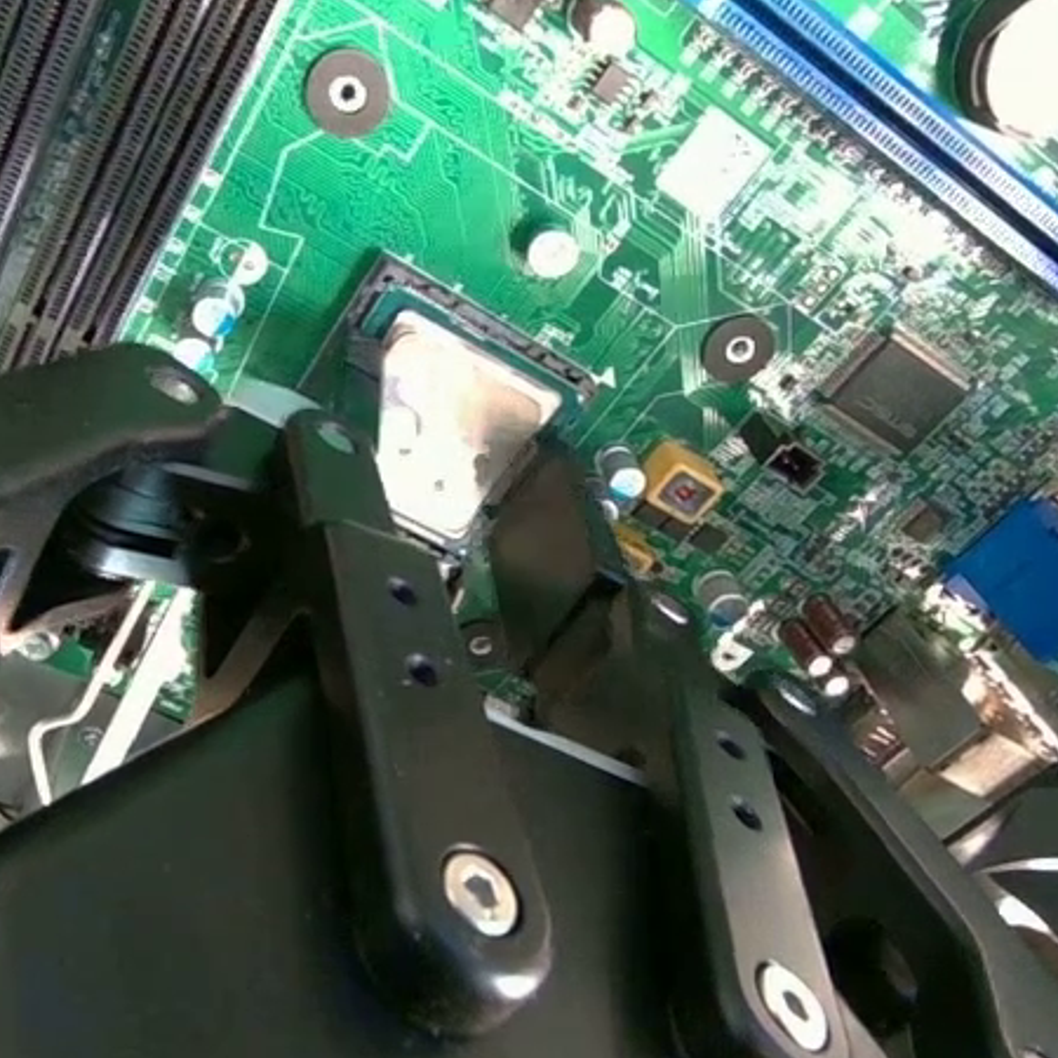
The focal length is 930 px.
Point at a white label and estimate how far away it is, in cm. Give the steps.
Pixel: (708, 172)
Endpoints: (685, 145), (741, 189)
Size in pixels = sqrt((741 - 685)^2 + (189 - 145)^2) = 71 px
Real size ≈ 1.1 cm
Depth = focal length * real size / size in pixels = 930 * 1.1 / 71 = 14.4 cm
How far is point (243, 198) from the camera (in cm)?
13.8
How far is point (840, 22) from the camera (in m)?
0.127
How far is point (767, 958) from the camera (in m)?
0.070
